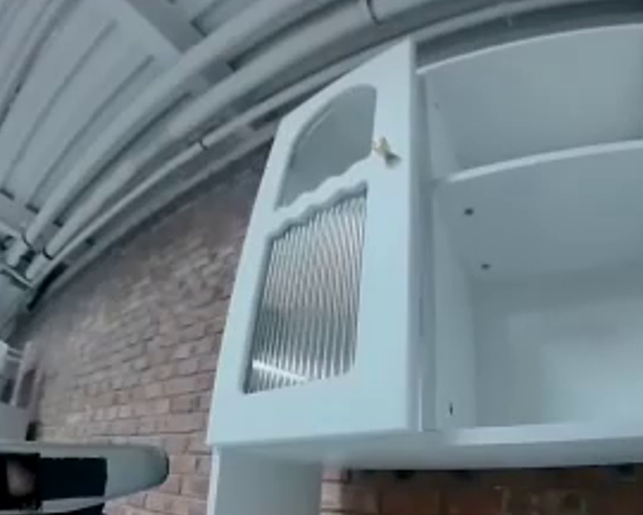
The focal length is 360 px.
How far away from the viewer does the door at (322,287) sit (millimetres)? Roughly is fine.

Approximately 422 millimeters.

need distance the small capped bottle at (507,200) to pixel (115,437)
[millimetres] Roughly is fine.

I can't find the small capped bottle in this picture.

Let me know the depth of pixel (89,504). [millimetres] Roughly is fine.

Pixel (89,504) sits about 133 millimeters away.

